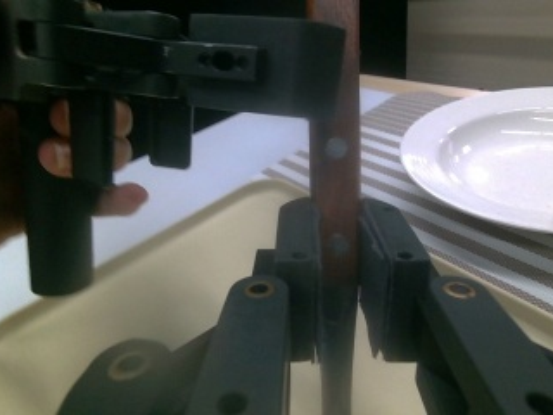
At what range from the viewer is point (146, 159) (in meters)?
0.50

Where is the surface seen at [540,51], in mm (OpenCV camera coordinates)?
(879, -523, 1186)

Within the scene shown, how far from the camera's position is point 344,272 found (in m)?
0.08

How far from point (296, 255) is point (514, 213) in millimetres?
217

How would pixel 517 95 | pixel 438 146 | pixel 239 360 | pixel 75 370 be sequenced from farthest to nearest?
1. pixel 517 95
2. pixel 438 146
3. pixel 75 370
4. pixel 239 360

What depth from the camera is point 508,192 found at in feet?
0.89

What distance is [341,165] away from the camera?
0.264 feet

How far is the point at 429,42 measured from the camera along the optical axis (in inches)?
56.96

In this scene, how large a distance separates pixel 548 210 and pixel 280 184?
0.21 m

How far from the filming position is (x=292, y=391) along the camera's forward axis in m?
0.19

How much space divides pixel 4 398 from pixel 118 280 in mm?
95

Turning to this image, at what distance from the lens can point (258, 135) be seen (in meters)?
0.48

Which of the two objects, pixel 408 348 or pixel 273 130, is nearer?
pixel 408 348

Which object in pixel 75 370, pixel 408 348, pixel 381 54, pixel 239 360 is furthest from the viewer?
pixel 381 54

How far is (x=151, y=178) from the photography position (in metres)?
0.45

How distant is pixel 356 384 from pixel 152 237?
0.21 metres

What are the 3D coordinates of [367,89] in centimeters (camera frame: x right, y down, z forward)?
(12.9, -16.8, 52.3)

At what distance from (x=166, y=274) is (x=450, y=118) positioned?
0.28 metres

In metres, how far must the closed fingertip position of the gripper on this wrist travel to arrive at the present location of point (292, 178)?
0.26

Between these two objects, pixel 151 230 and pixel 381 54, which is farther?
pixel 381 54

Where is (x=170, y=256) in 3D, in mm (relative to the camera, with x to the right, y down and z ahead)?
(-86, 40, 312)

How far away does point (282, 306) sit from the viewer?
62 millimetres

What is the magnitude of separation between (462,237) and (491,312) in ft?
0.71

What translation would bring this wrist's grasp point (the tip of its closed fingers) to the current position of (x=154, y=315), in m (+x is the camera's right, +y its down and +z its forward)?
(-0.099, 0.067, 0.150)

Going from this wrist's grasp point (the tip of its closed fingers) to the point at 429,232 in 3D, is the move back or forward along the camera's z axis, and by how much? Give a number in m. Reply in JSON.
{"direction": "forward", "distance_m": 0.154}

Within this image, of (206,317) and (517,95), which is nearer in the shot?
(206,317)

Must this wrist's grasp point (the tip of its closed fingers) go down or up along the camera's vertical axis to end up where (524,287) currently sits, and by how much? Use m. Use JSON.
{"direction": "down", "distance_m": 0.041}
